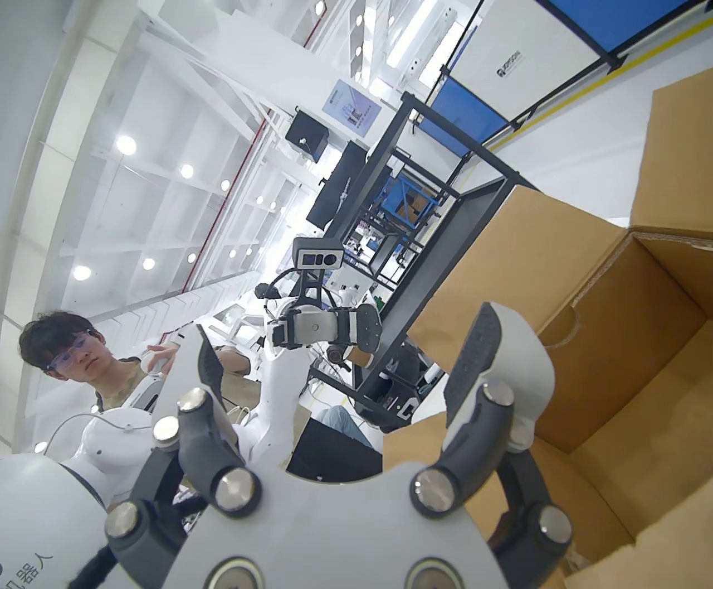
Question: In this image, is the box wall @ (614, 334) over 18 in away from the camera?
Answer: No.

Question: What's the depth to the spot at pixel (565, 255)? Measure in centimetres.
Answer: ~25.6 cm.

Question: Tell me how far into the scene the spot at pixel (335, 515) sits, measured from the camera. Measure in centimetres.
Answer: ~5.3 cm.

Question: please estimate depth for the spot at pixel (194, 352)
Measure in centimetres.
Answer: ~9.8 cm.

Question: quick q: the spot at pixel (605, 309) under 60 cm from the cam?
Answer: Yes.

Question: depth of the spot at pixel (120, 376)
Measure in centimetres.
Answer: ~82.0 cm.

